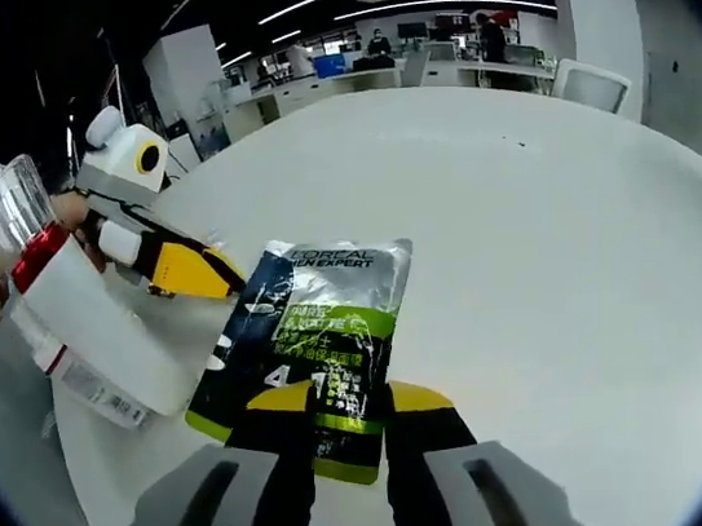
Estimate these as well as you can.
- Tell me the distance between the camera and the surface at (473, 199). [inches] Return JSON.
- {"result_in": 8.9}
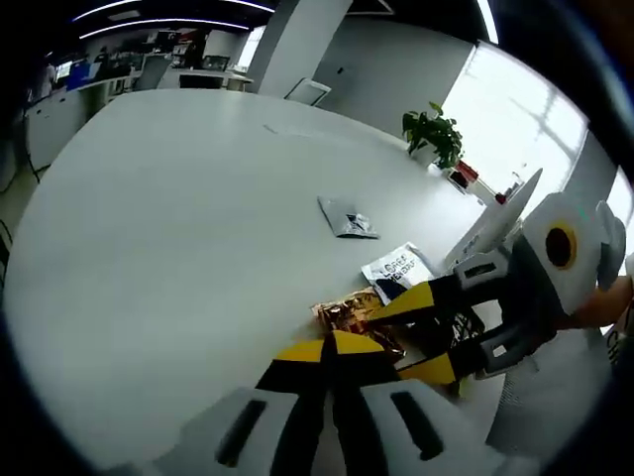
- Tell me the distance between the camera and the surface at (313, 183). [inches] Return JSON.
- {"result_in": 10.8}
